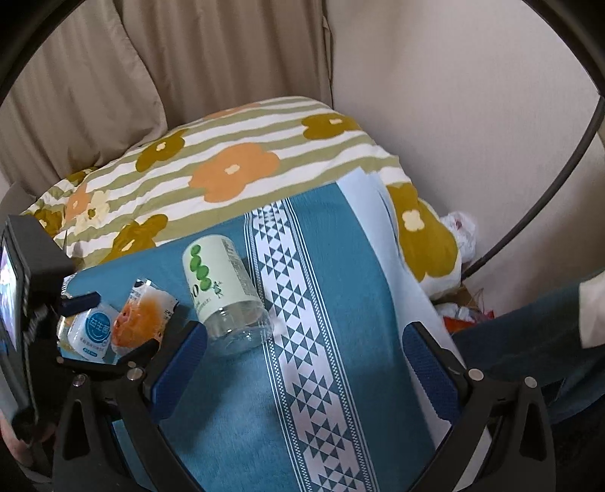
Seen from the camera, the spot at (346, 96) lies at a depth of ninety-four centimetres.
Of the spot at (259, 202) and the teal cloth located at (340, 265), the one farther from the camera is the spot at (259, 202).
Between the floral striped blanket located at (235, 166) and the spot at (411, 282), the one closer to the camera is the spot at (411, 282).
The camera is separated from the orange cup located at (141, 322) by eighteen centimetres.
Along the camera's viewing axis, the green cup located at (223, 287) is eighteen centimetres out.
